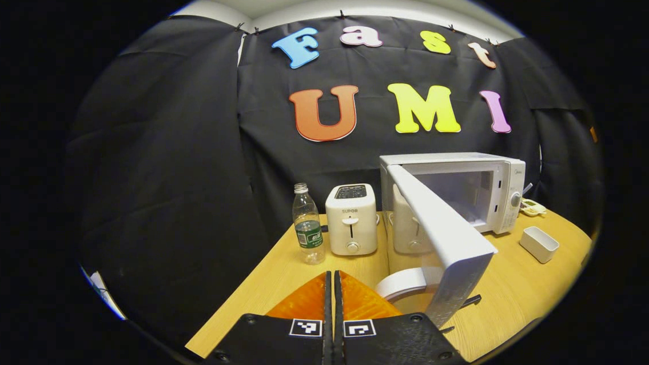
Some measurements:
**Give me the range from the camera to pixel (477, 200). Tell me briefly.**
Maybe 0.393 metres.

**Find out if pixel (410, 115) is farther than 1 metre from the camera
True or false?**
False.

**If I'm looking through this camera, how far away is pixel (329, 208)? Answer in a sentence.**
It's 0.402 metres away.

**How much distance separates the camera from pixel (327, 239)? Tell me briefly.**
Roughly 0.504 metres.

**Pixel (477, 200) is how far from pixel (327, 239)? Tell me briefly.**
~0.471 metres

**i need the depth for pixel (258, 304)
Answer in a sentence.**
I'd estimate 0.263 metres.

